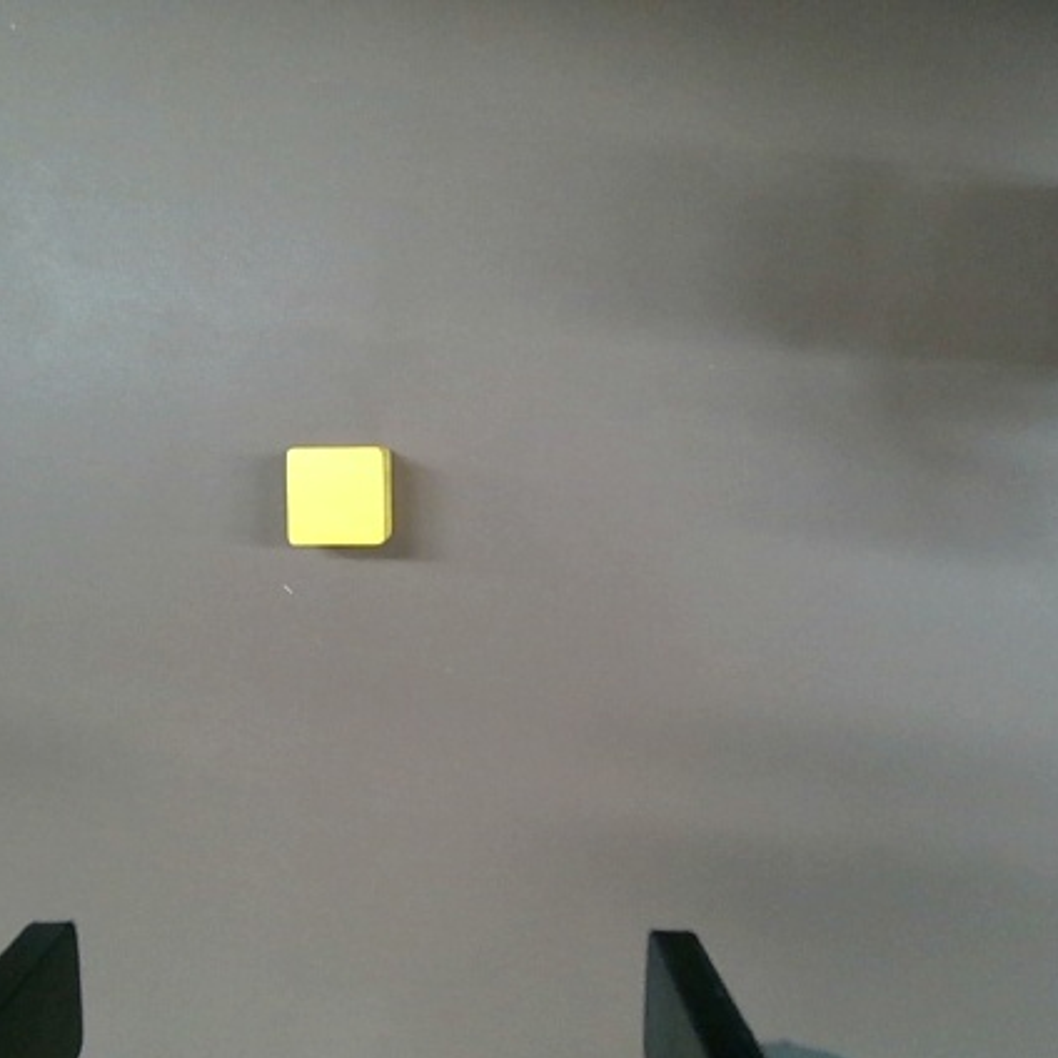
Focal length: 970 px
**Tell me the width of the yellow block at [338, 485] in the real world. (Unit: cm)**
It's about 5.2 cm across.

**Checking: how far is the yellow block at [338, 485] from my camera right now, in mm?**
Somewhere near 488 mm.

